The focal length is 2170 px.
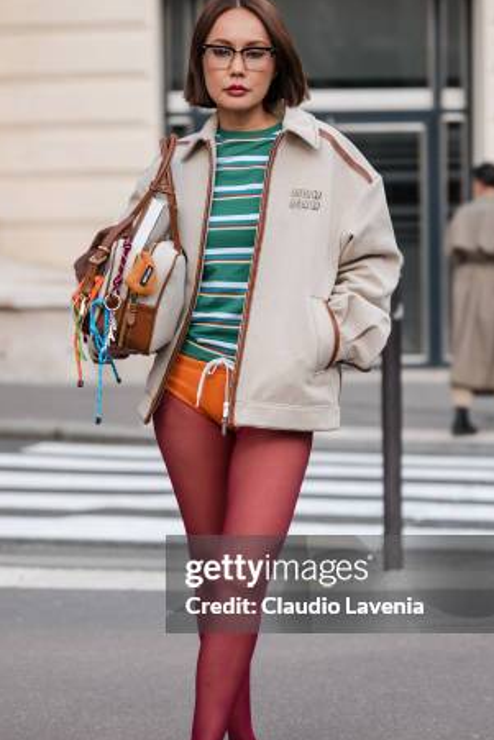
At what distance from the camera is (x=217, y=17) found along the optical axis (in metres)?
4.66

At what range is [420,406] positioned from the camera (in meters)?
16.0

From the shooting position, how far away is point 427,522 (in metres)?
9.92

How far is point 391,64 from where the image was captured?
745 inches

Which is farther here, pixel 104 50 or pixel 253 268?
pixel 104 50

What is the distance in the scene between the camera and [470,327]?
1415 centimetres

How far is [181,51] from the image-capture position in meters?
19.1

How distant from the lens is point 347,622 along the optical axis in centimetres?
679

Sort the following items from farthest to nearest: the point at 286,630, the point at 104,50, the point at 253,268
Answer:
the point at 104,50 → the point at 286,630 → the point at 253,268

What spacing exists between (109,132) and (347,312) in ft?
47.2

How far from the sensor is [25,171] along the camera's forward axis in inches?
751

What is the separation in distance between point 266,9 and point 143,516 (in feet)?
18.9

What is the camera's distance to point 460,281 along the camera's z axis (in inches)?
558

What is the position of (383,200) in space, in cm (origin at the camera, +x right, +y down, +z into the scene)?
(30, -37, 472)

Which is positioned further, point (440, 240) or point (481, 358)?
point (440, 240)

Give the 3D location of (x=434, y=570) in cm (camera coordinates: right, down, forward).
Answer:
(70, 75, 812)

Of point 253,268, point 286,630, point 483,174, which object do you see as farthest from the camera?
point 483,174

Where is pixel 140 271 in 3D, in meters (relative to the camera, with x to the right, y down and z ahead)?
(-0.22, -0.21, 4.56)

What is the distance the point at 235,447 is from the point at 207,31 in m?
0.89

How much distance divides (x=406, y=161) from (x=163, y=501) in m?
8.76

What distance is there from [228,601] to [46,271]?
14405 millimetres

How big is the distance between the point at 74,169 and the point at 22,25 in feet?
4.39

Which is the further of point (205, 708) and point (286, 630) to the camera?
point (286, 630)
